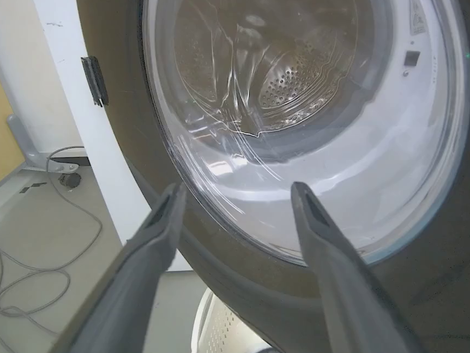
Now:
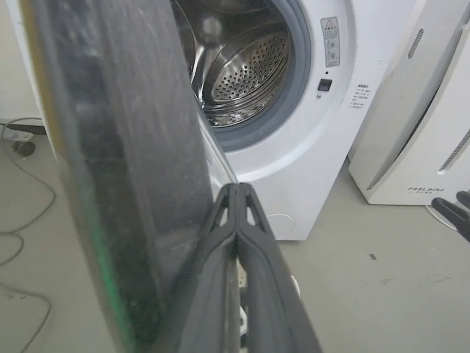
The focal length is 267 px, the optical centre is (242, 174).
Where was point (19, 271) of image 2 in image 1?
[65, 313]
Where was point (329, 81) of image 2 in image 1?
[416, 53]
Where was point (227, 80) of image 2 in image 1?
[274, 84]
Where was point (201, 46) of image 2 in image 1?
[244, 50]
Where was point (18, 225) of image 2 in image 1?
[64, 260]
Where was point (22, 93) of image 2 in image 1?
[66, 125]
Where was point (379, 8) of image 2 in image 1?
out of view
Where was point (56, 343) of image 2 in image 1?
out of view
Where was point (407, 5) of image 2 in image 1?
out of view
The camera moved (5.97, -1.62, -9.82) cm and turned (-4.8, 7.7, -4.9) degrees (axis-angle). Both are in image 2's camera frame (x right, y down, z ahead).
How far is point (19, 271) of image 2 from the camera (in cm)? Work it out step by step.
In image 1: (65, 313)
Lens distortion: too large to triangulate
Depth ≈ 63.8 cm
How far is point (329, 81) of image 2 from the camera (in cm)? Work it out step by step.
In image 1: (416, 53)
Lens distortion: too large to triangulate
Depth ≈ 49.3 cm
